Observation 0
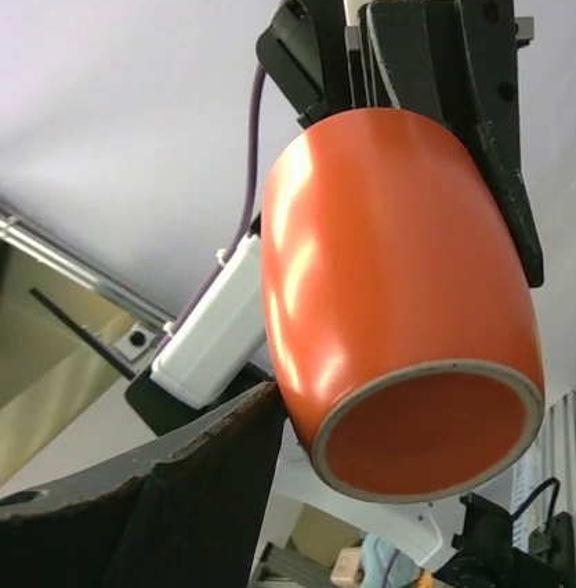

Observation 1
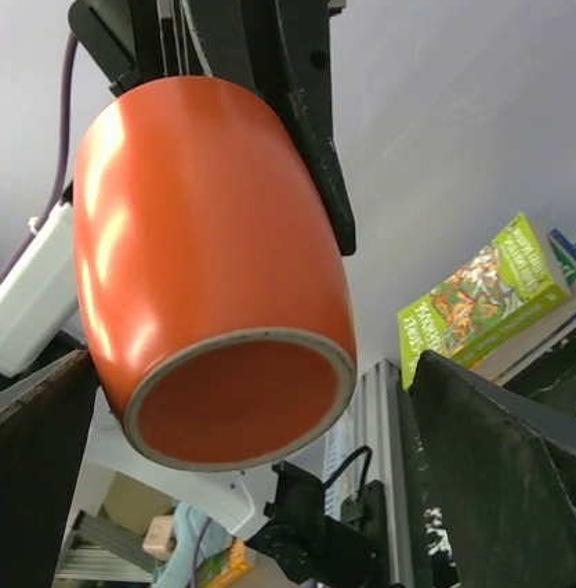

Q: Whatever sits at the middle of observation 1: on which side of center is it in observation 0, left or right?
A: Right.
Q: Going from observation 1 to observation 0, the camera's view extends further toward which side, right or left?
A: Left.
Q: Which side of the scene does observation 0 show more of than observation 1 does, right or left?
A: Left.
